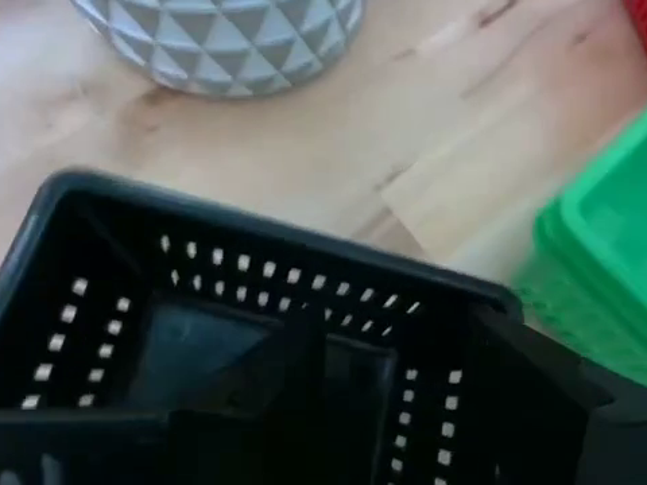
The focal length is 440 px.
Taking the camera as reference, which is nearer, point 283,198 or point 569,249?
point 569,249

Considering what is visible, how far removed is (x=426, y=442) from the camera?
126 millimetres

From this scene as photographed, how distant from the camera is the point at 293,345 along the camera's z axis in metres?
0.080

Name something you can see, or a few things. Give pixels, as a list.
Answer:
- black mesh basket [229, 310]

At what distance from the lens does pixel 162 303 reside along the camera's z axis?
0.488ft

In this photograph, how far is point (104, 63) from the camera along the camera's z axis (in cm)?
19.7

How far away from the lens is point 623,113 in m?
0.199

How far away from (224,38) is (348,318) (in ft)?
0.344

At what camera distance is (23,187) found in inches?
7.01

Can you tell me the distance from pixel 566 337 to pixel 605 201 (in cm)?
6.4

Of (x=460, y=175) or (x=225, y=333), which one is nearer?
(x=225, y=333)

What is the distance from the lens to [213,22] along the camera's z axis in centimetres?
14.7

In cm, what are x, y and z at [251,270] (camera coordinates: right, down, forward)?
(-1.9, 0.8, 12.0)

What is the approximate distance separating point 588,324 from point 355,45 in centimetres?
15.6

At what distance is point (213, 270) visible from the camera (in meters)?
0.126

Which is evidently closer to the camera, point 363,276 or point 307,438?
point 307,438

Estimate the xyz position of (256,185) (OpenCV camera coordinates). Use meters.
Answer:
(-0.027, -0.023, 0.182)

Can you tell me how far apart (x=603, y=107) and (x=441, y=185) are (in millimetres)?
94
